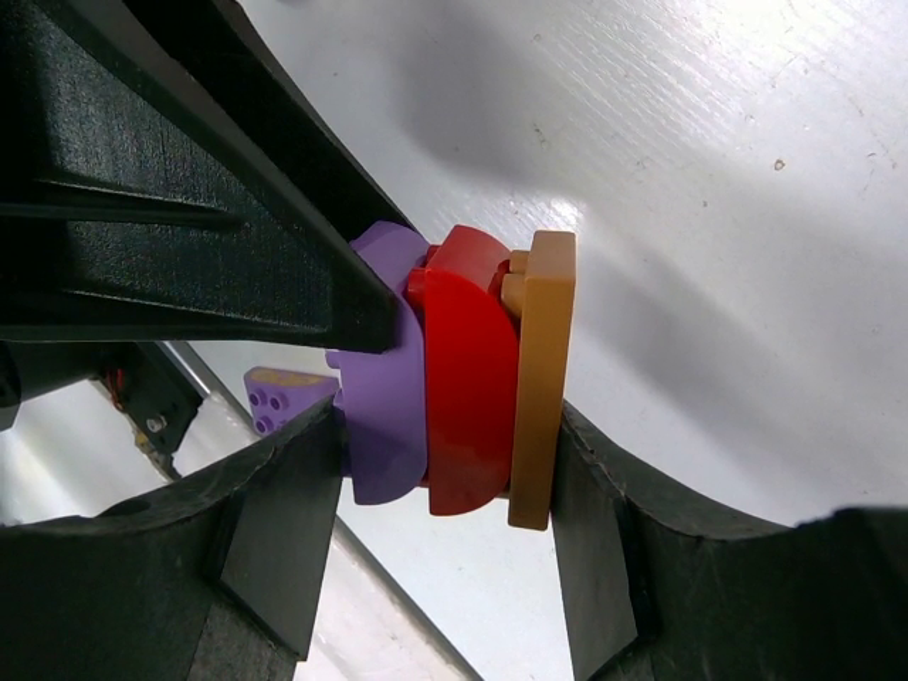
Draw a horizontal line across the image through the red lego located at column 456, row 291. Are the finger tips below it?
Yes.
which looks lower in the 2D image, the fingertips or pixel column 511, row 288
The fingertips are lower in the 2D image.
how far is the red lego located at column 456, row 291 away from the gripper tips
The red lego located at column 456, row 291 sits 50 mm from the gripper's fingertips.
